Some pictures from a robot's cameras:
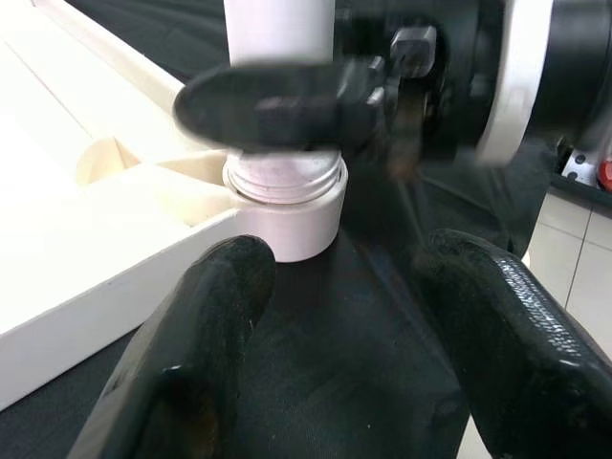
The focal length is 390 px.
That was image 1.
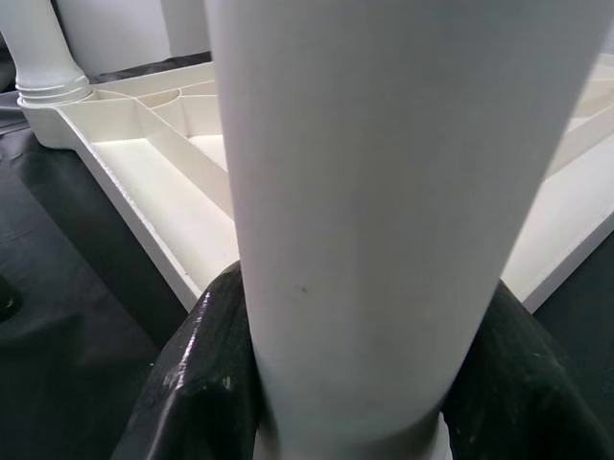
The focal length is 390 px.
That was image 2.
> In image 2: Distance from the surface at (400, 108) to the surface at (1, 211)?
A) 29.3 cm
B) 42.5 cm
A) 29.3 cm
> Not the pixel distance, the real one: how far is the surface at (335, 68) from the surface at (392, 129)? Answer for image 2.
0.9 cm.
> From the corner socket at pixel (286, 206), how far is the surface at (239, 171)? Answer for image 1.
2.3 cm.
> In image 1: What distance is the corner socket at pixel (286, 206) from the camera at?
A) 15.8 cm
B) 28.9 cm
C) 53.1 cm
A) 15.8 cm
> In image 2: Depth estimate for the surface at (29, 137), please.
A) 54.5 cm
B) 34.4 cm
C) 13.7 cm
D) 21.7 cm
B) 34.4 cm
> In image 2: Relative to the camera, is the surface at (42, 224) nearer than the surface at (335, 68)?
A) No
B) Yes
A) No
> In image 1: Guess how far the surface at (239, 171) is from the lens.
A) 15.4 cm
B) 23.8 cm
A) 15.4 cm
